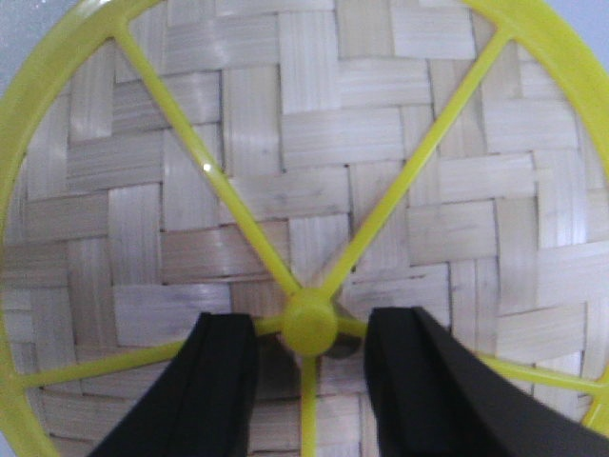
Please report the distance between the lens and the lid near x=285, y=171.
0.127 m
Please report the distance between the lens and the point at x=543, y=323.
0.138 m
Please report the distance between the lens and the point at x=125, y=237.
0.133 m
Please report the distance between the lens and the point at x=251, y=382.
0.103 m
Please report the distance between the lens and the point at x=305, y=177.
0.127 m
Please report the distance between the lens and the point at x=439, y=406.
0.082 m
